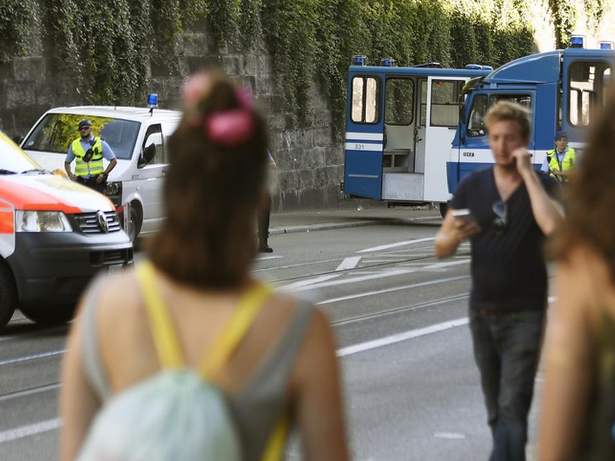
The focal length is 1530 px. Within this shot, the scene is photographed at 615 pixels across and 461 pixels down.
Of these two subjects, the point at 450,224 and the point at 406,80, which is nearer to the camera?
the point at 450,224

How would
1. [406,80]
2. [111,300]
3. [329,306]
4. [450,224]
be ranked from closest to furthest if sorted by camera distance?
[111,300]
[450,224]
[329,306]
[406,80]

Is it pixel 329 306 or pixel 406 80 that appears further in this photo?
pixel 406 80

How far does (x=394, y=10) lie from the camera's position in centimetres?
3744

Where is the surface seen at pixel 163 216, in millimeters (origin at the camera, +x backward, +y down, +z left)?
(-2584, -24, 244)

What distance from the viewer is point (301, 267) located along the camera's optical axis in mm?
18402

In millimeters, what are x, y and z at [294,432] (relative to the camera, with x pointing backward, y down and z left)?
(-2678, 356, 23)

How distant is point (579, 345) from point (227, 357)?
584 mm

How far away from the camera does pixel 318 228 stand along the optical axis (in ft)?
90.3

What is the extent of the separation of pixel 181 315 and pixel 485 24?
4002 cm

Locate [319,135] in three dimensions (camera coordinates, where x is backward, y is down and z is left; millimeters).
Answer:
(-35748, -2230, -285)

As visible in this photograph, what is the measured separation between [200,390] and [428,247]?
20241mm

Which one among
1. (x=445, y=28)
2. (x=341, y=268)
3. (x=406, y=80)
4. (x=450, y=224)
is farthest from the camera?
(x=445, y=28)

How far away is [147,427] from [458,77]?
27.8 meters

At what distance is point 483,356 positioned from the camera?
20.7ft

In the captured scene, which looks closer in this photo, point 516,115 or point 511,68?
point 516,115

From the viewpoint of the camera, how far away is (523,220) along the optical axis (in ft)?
20.6

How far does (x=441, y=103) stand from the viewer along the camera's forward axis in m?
29.7

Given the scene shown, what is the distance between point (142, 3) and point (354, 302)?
14517 millimetres

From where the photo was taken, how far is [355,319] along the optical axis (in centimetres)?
1334

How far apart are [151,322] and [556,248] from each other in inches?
27.7

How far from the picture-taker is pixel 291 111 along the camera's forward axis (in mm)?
34345

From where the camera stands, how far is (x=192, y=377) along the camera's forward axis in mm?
2439
